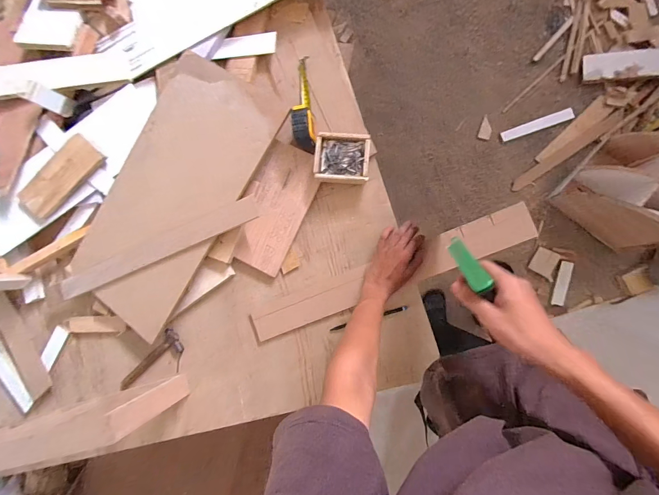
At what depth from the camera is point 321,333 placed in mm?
682

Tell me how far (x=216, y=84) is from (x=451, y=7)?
1.237 metres

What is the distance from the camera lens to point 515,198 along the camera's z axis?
1285mm

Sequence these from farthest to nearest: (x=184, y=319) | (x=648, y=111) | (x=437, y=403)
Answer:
(x=648, y=111) → (x=184, y=319) → (x=437, y=403)

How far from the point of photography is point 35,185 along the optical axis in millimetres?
716

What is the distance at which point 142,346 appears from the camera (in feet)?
2.606

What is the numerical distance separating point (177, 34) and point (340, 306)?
761mm

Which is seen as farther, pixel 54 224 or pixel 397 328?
pixel 54 224

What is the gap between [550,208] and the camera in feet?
4.142

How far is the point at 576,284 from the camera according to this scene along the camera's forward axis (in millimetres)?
1248

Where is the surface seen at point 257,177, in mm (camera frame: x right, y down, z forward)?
(-158, -155, 700)

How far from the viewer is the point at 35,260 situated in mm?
761

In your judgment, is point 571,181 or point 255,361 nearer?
point 255,361

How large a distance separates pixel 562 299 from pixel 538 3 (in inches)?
47.82

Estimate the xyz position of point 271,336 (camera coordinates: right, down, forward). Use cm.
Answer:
(-12.9, 19.7, 70.0)

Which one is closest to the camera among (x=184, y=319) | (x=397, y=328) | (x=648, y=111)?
(x=397, y=328)

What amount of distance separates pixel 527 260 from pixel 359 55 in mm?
1160

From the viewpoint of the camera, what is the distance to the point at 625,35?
1205mm

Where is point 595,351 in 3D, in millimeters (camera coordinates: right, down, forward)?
(1035, 404, 1233)

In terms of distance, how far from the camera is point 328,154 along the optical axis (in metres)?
0.660

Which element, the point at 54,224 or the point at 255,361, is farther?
the point at 54,224

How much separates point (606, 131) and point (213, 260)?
1518 mm

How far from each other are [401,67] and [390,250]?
45.50 inches
